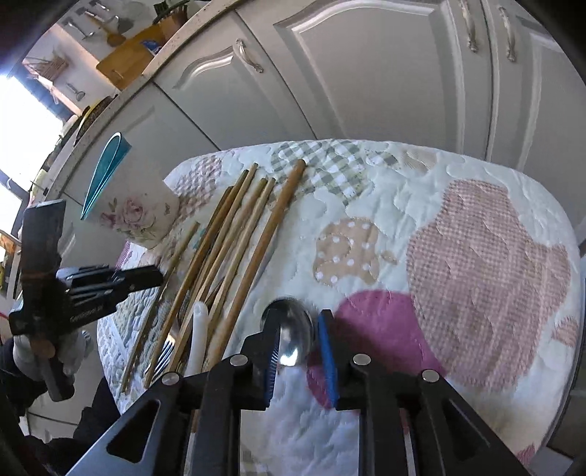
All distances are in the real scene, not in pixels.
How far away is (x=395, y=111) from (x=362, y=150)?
1.105ft

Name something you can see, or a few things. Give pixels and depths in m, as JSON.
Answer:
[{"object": "chopsticks", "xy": [234, 241], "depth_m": 0.193}, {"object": "white handle", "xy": [199, 329], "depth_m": 0.153}, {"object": "metal spoon", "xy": [291, 338], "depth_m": 0.114}, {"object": "patchwork quilt", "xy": [458, 256], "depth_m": 0.106}, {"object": "fork", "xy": [163, 352], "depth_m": 0.176}]

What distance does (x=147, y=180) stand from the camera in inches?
8.91

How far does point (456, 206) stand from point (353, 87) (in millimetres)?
405

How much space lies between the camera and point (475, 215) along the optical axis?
108mm

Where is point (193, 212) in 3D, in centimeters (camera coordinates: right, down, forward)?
(-12.4, -5.8, 25.1)

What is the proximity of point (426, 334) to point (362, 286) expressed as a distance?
4.7cm

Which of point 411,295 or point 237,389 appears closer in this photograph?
point 237,389

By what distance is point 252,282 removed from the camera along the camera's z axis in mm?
166

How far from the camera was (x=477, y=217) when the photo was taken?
0.107m

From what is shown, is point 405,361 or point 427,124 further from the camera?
point 427,124

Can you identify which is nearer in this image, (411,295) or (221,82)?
(411,295)

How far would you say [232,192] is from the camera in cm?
21.6

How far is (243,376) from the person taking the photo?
69mm

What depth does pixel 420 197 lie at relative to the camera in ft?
0.429

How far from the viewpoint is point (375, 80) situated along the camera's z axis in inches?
12.46

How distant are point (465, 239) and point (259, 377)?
0.430ft

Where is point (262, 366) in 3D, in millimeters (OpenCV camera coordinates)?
(-12, 38, 73)
